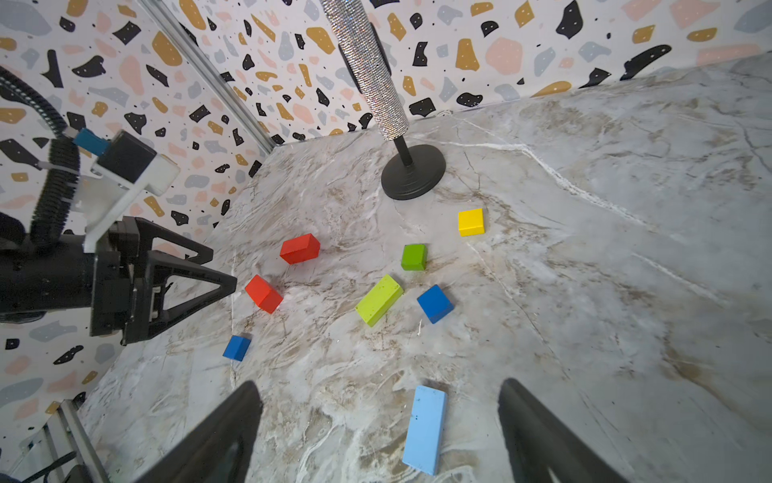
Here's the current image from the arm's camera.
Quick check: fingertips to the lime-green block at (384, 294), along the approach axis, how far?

approx. 21.6cm

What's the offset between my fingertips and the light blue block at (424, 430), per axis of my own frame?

right 4.2cm, down 16.4cm and forward 8.2cm

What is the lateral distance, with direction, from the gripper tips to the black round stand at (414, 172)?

right 6.2cm

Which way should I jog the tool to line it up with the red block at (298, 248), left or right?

left

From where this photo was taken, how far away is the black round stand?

approx. 44.7cm

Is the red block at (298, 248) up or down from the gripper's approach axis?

down

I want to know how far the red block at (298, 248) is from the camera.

approx. 45.0cm

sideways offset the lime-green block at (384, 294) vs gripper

right 0.9cm

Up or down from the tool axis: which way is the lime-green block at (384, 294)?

down

